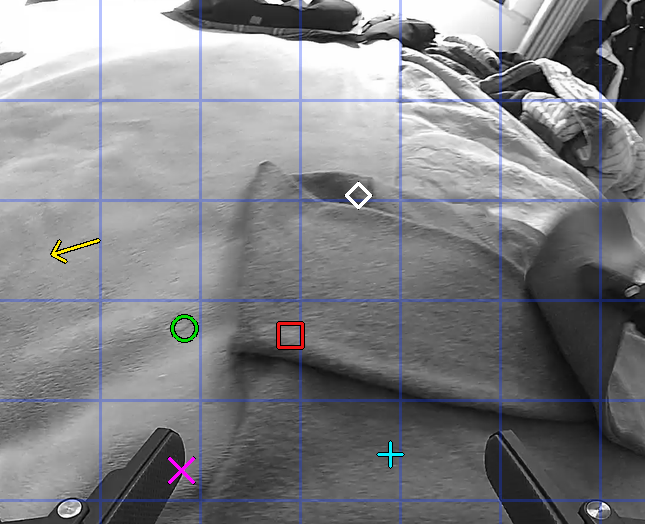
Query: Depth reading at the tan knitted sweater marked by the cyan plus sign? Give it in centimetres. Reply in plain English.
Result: It's about 13.7cm away.
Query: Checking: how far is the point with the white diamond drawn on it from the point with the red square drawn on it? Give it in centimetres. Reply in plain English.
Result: Just about 14.7cm.
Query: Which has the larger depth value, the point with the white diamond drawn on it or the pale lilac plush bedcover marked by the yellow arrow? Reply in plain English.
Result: The point with the white diamond drawn on it, I'd say.
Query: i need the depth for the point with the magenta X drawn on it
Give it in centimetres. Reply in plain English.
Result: Looks like 9.7cm.
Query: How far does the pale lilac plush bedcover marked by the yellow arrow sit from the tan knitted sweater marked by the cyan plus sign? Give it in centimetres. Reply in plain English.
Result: 19.6cm
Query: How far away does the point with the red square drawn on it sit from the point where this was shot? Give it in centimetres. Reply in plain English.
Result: Maybe 15.8cm.
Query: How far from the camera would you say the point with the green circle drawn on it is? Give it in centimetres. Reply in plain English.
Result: Roughly 15.7cm from the viewpoint.
